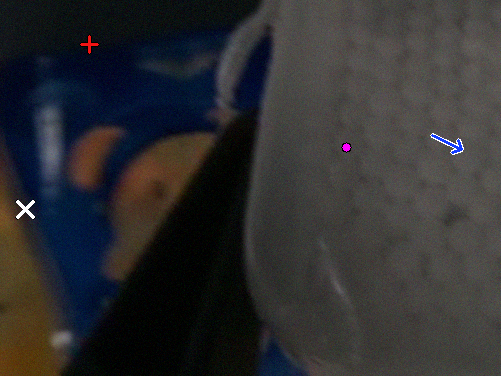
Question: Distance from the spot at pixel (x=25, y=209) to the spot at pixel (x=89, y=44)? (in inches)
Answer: About 4.2 inches

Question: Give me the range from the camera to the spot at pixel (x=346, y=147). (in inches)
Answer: About 4.1 inches

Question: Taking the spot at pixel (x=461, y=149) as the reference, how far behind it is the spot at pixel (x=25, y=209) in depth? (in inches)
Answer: About 7.6 inches

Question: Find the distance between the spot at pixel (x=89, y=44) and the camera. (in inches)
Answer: About 14.6 inches

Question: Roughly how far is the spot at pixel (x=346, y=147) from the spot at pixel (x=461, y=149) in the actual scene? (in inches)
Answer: About 0.6 inches

